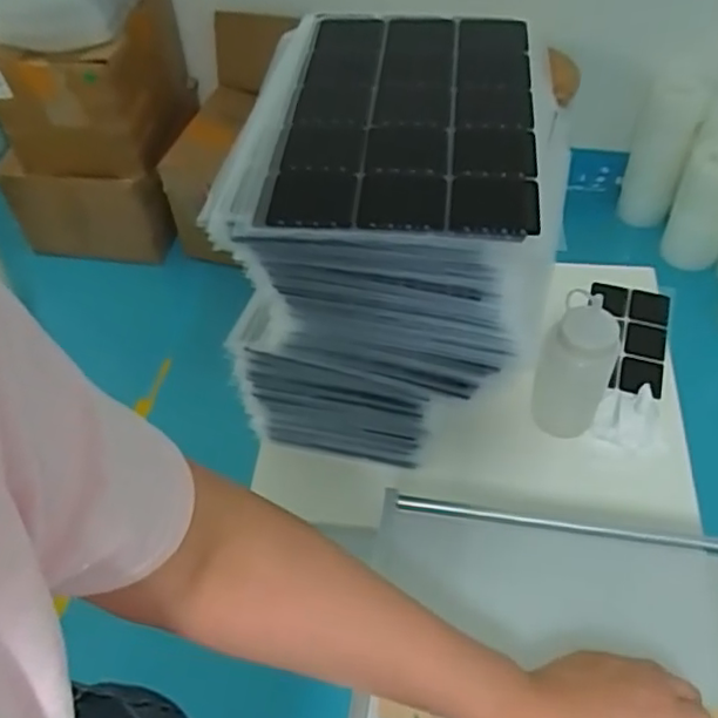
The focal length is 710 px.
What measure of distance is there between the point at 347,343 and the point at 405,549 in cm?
18.0

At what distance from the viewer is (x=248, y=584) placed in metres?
0.36

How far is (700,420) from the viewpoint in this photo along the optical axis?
1.77 metres

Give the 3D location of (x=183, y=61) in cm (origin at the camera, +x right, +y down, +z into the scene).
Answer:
(-47.7, -80.9, 192.9)

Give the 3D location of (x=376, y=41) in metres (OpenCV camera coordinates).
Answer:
(0.014, -0.256, 0.572)

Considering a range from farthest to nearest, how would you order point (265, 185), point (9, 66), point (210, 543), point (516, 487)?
point (9, 66) → point (516, 487) → point (265, 185) → point (210, 543)

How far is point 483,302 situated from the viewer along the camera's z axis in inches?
19.21

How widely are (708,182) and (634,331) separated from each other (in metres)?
0.99

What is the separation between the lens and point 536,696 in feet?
1.35

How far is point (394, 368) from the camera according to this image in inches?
23.49

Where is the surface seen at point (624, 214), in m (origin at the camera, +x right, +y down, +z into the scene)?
(0.677, -0.369, 1.806)

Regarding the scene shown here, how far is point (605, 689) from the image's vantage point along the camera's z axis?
1.371 feet

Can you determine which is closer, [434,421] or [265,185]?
[265,185]

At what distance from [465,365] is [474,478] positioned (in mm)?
270

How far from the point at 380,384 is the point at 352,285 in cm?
14.5

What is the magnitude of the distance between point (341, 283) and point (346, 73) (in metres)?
0.18

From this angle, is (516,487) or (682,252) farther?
(682,252)

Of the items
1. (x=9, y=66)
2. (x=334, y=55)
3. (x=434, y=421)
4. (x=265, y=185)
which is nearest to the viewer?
(x=265, y=185)

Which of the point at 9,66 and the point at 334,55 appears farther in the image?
the point at 9,66

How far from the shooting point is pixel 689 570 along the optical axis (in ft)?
1.83

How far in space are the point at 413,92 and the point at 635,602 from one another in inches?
16.94

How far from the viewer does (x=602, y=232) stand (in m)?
1.85

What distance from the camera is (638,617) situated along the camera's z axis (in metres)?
0.56
